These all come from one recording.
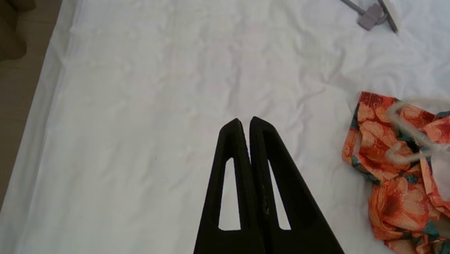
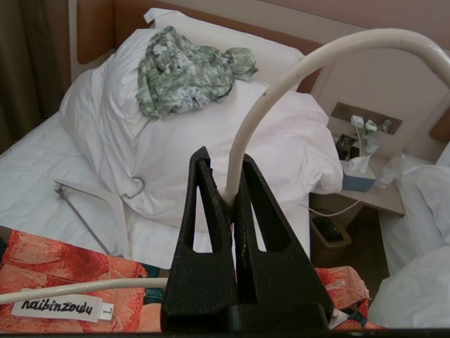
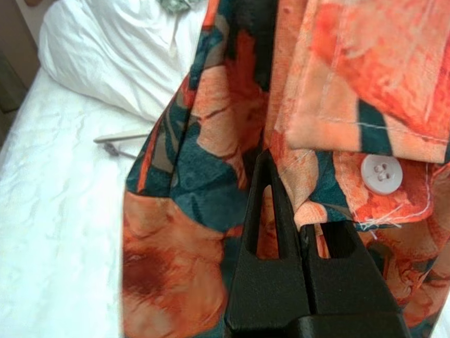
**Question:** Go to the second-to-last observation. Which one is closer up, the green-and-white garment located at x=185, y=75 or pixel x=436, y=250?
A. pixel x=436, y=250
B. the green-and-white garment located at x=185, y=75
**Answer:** B

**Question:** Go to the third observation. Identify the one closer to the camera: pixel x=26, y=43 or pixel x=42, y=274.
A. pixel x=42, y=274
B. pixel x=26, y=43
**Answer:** A

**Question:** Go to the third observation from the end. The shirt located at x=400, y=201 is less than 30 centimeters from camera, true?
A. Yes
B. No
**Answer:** B

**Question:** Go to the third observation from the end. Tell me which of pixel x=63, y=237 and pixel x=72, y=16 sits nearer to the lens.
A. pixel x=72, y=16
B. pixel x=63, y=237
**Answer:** B

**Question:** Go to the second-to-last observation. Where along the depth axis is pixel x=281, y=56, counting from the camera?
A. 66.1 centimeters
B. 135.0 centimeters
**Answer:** B

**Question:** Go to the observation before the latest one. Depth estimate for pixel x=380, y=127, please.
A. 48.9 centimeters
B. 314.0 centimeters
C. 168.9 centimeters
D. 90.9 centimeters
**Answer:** C

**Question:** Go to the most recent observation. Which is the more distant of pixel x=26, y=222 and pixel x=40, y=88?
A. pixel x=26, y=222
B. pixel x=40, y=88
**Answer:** B

